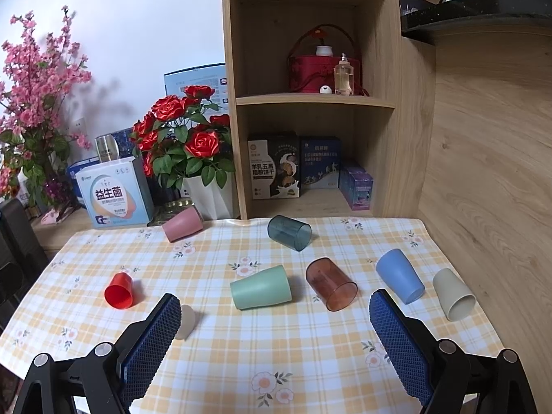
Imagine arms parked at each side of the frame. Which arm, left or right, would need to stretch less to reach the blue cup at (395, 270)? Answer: right
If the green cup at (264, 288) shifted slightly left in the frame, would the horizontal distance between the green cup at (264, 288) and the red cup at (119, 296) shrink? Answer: yes
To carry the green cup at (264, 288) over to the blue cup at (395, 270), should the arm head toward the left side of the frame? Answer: no
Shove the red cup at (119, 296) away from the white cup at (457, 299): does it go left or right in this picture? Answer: left
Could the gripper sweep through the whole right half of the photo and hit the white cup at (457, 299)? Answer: yes
